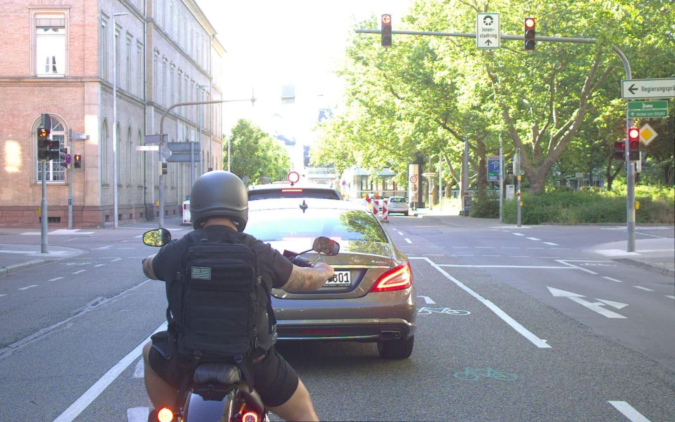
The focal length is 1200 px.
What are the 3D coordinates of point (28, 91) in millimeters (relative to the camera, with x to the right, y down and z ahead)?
(-12329, -4609, 48374)

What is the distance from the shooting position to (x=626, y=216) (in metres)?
52.1

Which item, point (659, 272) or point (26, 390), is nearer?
point (26, 390)

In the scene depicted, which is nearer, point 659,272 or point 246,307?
point 246,307

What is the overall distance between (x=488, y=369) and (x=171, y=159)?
54.5m

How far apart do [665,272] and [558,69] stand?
87.6ft

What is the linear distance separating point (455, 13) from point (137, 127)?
15287 mm

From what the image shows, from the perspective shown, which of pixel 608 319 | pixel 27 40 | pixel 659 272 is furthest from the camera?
pixel 27 40

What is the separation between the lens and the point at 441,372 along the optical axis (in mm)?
10175

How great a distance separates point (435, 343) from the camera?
11930mm

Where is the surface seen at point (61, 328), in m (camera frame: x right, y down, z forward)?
(-3.12, 1.38, 13.72)

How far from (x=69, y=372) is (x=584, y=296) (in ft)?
31.6

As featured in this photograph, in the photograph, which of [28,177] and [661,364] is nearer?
[661,364]

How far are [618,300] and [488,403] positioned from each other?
29.3ft

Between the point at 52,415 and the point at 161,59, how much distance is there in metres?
53.5

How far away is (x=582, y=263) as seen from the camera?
2635 centimetres

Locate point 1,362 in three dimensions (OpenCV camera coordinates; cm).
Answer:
(-305, 141, 1101)

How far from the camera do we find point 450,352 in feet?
37.3

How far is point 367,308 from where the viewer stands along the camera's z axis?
9.63 metres

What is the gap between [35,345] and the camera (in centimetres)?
1218

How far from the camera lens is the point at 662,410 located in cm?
848

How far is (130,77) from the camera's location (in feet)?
177

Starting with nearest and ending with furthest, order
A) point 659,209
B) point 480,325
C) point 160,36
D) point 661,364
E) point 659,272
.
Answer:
point 661,364
point 480,325
point 659,272
point 659,209
point 160,36
